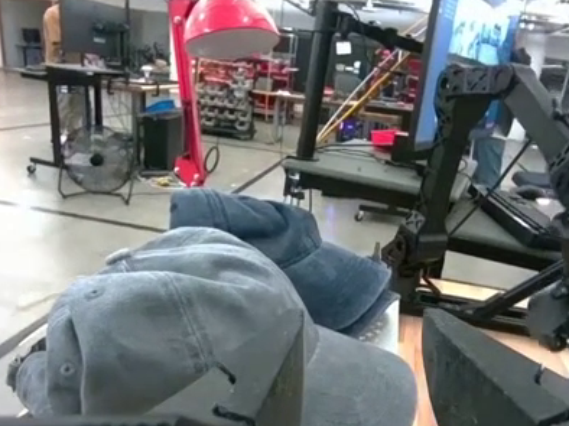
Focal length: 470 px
the denim hat at (340, 279) approach depth from fingertips = 25 centimeters
the grey hat at (150, 319) approach depth from fingertips = 9 centimeters
the brim at (358, 393) approach depth from fingertips = 11 centimeters
